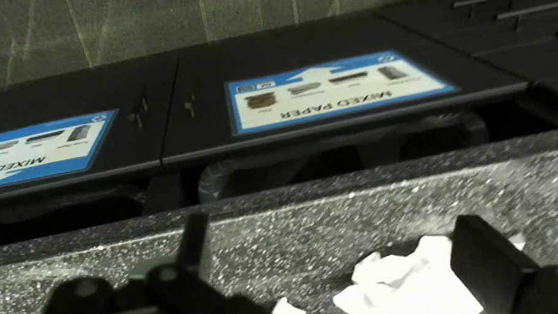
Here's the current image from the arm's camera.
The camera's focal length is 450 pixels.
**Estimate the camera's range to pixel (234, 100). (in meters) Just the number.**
0.686

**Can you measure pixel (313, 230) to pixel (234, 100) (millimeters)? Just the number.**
341

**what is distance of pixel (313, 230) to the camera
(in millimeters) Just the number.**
397

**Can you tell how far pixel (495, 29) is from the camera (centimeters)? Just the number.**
77.1

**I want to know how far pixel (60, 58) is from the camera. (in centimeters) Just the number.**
111.3

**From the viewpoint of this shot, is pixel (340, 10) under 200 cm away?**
yes

